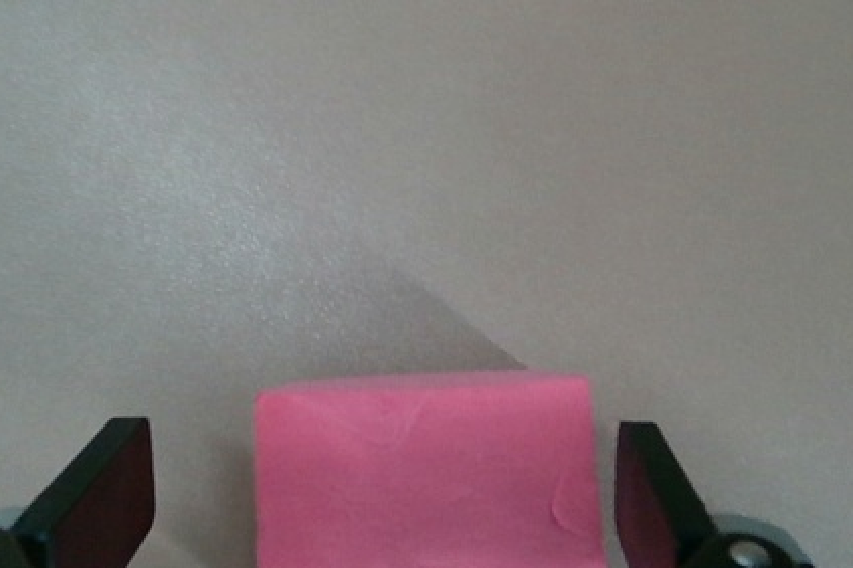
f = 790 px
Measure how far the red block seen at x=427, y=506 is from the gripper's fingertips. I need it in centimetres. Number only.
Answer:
3.2
